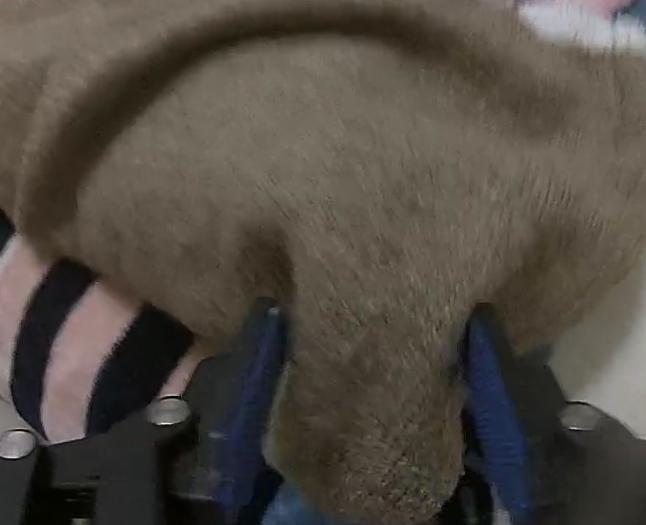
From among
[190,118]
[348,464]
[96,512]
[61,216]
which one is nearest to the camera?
[96,512]

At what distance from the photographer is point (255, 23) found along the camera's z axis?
0.19m

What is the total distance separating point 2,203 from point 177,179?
158 mm

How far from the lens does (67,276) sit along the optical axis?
244mm

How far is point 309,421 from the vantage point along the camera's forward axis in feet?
0.43

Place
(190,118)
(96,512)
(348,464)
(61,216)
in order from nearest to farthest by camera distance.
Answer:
1. (96,512)
2. (348,464)
3. (190,118)
4. (61,216)

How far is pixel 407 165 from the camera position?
14.1 cm

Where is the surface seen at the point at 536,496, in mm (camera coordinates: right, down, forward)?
(29, 34, 65)

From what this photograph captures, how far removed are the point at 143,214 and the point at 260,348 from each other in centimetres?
10.0

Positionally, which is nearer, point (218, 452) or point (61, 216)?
point (218, 452)

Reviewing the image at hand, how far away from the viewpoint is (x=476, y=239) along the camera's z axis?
129 mm

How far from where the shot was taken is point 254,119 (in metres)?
0.17

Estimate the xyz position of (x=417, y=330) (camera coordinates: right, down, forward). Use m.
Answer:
(0.022, 0.016, 0.121)

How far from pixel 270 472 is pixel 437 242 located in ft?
0.38

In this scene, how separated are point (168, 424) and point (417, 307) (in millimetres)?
65

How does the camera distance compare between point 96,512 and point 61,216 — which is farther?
point 61,216

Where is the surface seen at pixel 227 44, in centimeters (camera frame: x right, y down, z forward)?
(-3.8, -8.3, 19.0)

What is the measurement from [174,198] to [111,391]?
100mm

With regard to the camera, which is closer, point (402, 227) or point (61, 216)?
point (402, 227)

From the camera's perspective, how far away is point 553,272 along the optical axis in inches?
5.66

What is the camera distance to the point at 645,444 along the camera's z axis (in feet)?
0.23

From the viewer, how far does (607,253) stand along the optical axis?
148mm

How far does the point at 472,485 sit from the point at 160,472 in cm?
13.5
